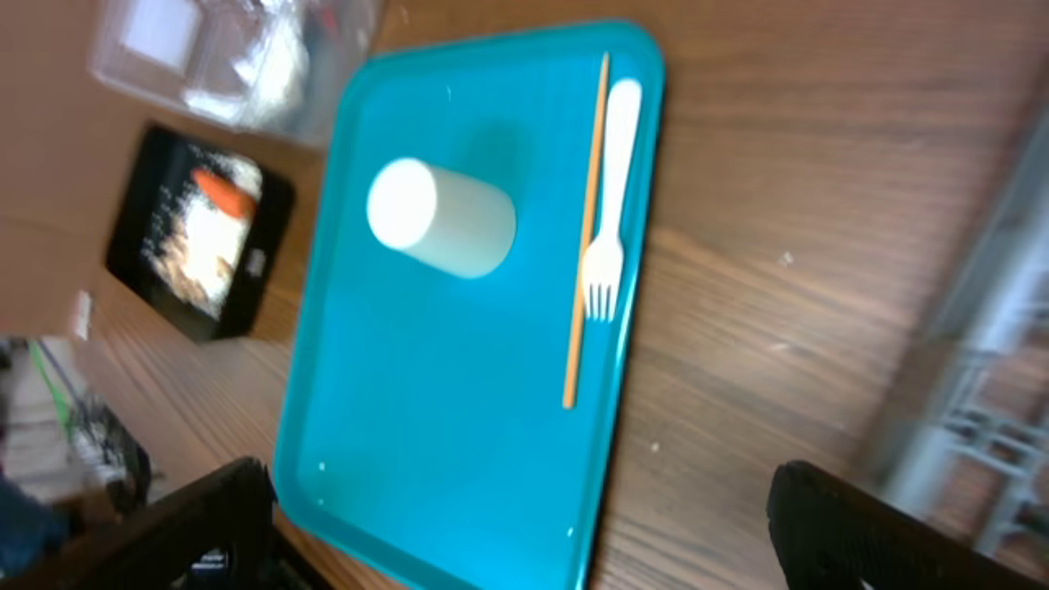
Along its longest axis, how long is the cup?
a. 102 millimetres
b. 165 millimetres
a
Measure the white fork at column 602, row 259 to the cup at column 443, row 218, straight line.
a. 64 millimetres
b. 106 millimetres
c. 39 millimetres
d. 175 millimetres
b
the cup how wide
a. 105 millimetres
b. 61 millimetres
c. 36 millimetres
d. 180 millimetres
b
